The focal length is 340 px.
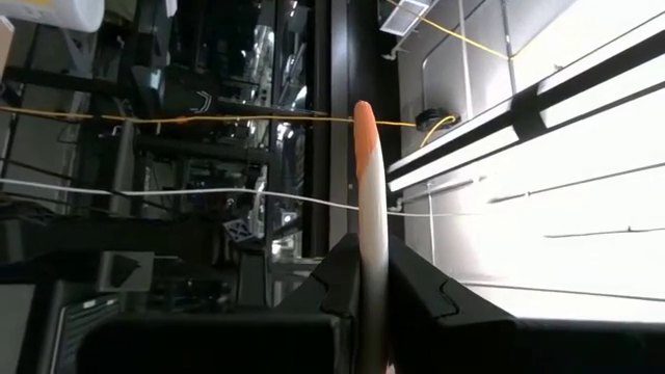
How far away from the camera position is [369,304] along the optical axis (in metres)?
0.080

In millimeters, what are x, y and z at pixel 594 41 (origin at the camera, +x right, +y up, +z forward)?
(1565, 903, 2009)

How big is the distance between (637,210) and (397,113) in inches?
95.85

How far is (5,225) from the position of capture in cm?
40.2

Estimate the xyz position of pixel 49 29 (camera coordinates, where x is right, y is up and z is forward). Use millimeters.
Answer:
(-1930, 1085, 2246)

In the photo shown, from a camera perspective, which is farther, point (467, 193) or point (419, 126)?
point (419, 126)

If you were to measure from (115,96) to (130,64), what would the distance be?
0.934ft

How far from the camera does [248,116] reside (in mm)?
3099

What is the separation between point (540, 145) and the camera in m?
2.295

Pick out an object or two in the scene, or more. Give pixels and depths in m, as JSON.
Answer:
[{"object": "slim orange-and-white toothbrush", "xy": [370, 224], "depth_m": 0.090}]

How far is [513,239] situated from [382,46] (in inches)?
102.38

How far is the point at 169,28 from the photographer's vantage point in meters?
2.308

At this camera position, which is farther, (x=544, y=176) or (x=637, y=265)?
(x=544, y=176)

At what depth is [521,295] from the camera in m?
2.317

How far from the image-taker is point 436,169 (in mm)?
1928

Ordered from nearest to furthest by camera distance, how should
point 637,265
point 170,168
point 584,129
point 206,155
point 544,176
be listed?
point 206,155
point 637,265
point 584,129
point 544,176
point 170,168

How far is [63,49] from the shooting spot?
238.3cm

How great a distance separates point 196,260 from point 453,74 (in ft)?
10.490
